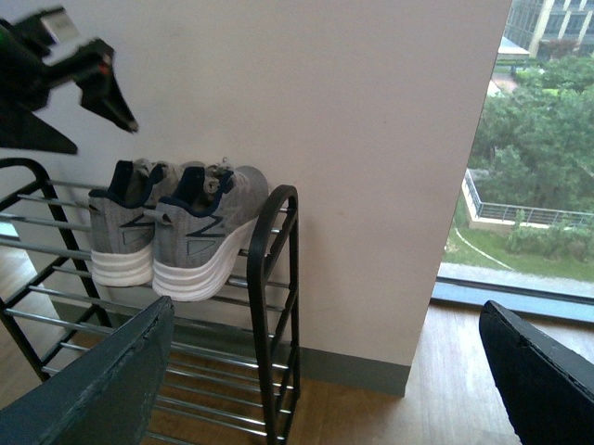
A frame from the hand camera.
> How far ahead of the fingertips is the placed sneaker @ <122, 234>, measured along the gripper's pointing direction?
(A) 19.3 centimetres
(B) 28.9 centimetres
(B) 28.9 centimetres
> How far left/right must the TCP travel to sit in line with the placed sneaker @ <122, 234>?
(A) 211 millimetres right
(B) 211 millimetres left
(B) 211 millimetres left
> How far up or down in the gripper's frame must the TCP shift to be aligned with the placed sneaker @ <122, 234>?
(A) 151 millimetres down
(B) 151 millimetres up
(A) 151 millimetres down
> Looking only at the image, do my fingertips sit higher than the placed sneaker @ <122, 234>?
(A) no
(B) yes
(A) no
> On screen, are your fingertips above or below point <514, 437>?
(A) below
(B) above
(B) above
